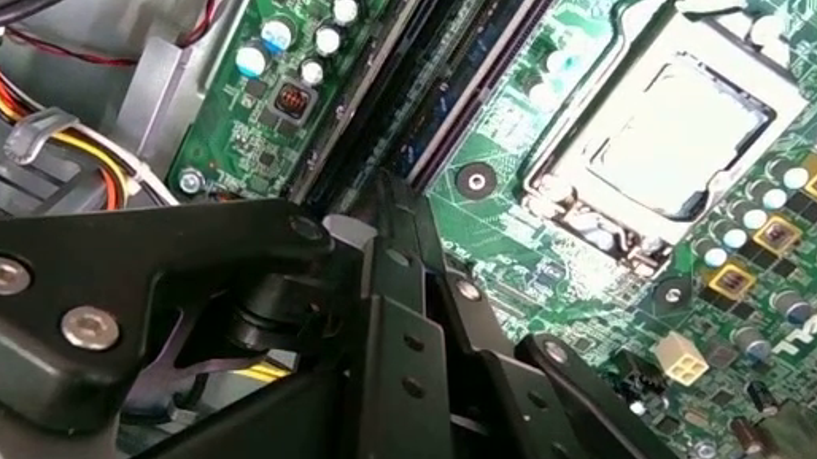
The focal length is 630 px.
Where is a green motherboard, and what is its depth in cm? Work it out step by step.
Pixel: (247, 140)
Edge pixels: (249, 5), (363, 57)
Apparent size = √((363 - 249)² + (57 - 5)²) = 125 px
Real size ≈ 3.3 cm
Distance from the camera = focal length × real size / apparent size = 630 × 3.3 / 125 = 16.6 cm
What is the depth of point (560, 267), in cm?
19.8
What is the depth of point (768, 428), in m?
0.219
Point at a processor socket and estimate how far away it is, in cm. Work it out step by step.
Pixel: (677, 110)
Edge pixels: (596, 246), (730, 32)
Apparent size = √((730 - 596)² + (246 - 32)²) = 252 px
Real size ≈ 6.6 cm
Distance from the camera = focal length × real size / apparent size = 630 × 6.6 / 252 = 16.5 cm
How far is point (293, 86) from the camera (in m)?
0.168
